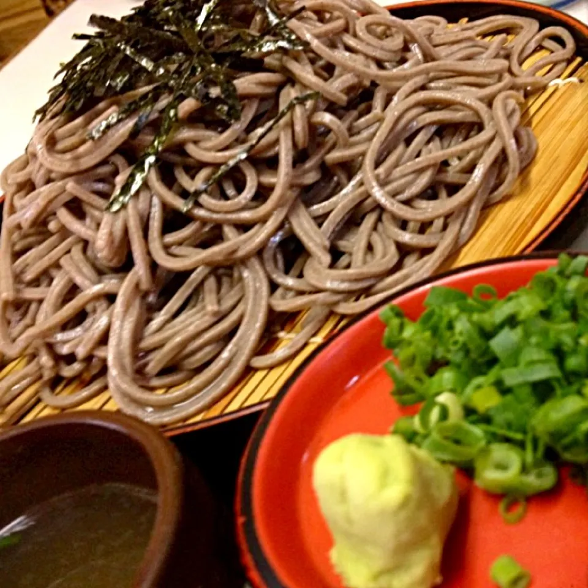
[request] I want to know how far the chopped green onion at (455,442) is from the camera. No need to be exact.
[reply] 20 cm, roughly.
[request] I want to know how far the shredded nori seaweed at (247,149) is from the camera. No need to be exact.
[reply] 28 cm.
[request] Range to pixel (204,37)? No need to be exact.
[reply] Looks like 30 cm.
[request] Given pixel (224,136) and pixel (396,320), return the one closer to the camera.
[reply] Pixel (396,320) is nearer.
